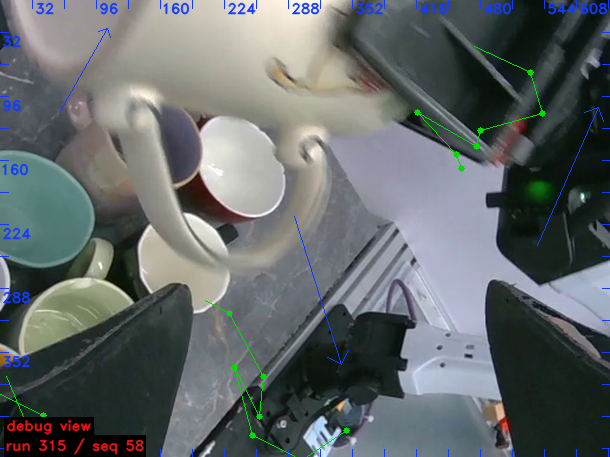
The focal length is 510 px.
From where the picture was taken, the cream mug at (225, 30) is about 11.7 cm away.
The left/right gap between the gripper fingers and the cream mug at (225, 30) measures 2.5 cm to the left.
